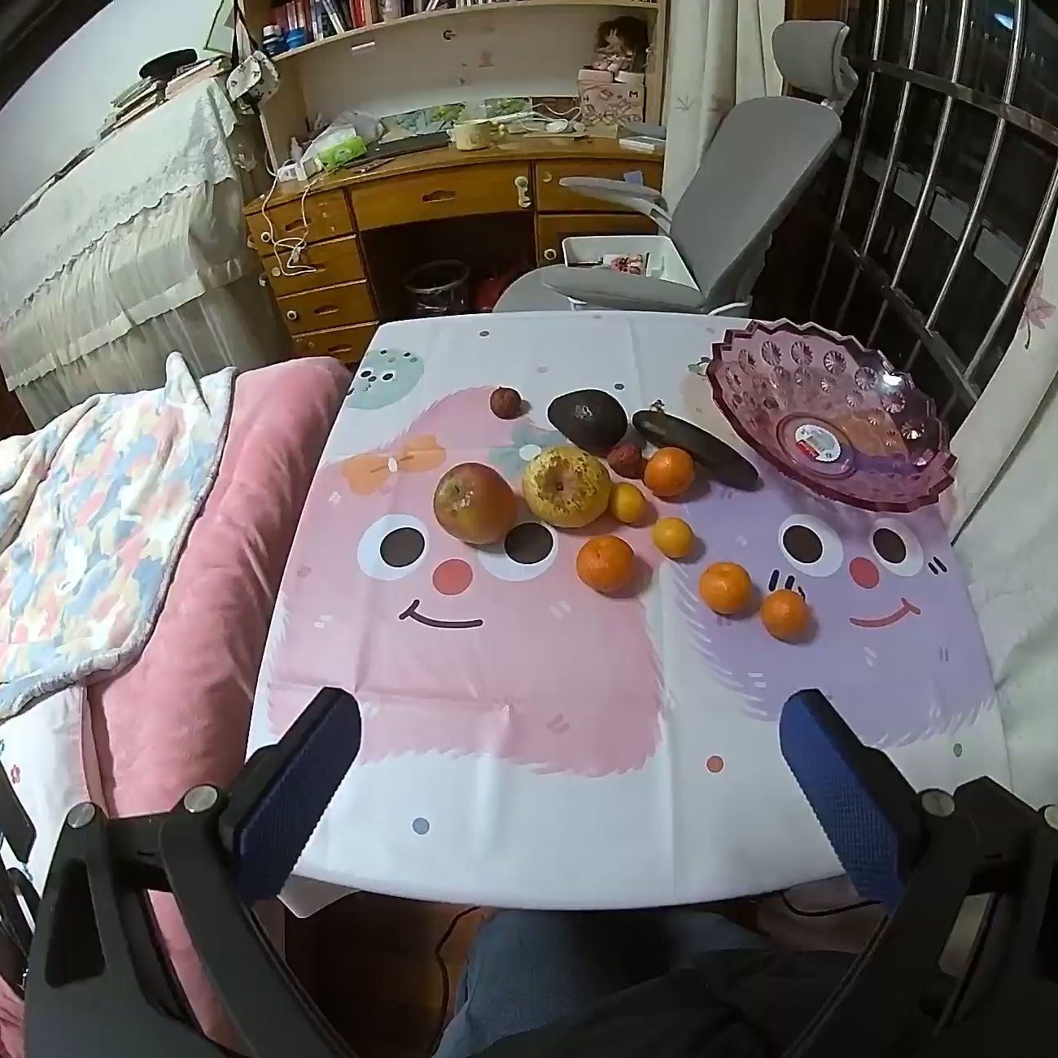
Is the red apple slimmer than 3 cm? Nope.
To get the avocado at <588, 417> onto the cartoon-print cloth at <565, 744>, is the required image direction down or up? Down.
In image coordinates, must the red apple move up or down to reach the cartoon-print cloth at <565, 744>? Down.
